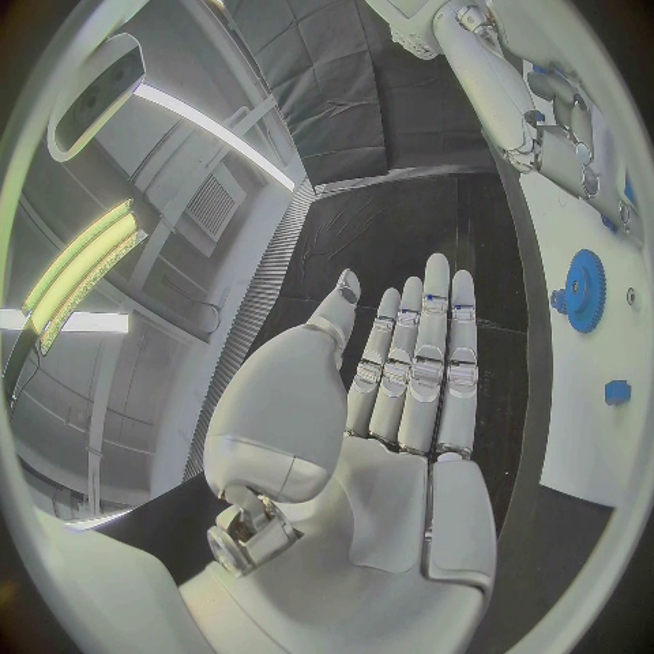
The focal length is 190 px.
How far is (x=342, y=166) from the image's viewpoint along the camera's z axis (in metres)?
1.132

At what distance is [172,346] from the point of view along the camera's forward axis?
1.437 m

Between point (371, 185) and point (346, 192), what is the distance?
0.633 ft

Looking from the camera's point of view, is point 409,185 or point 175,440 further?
point 175,440

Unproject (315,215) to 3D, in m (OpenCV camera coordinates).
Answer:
(-0.114, -0.703, 1.331)

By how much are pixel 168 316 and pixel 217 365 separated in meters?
0.755

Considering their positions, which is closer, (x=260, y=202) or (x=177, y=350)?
(x=177, y=350)

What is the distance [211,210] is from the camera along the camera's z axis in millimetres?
1614

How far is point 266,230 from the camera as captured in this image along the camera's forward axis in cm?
180.7

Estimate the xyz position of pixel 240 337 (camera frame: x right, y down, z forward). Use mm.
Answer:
(-712, 56, 1358)

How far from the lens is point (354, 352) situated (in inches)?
30.58

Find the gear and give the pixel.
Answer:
[587, 288]

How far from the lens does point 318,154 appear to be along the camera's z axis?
112.4 cm

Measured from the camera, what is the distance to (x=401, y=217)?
36.62 inches

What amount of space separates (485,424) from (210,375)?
185.6cm

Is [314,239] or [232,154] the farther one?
[232,154]

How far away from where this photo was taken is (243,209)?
1.905 metres

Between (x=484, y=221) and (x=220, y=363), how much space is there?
6.518ft
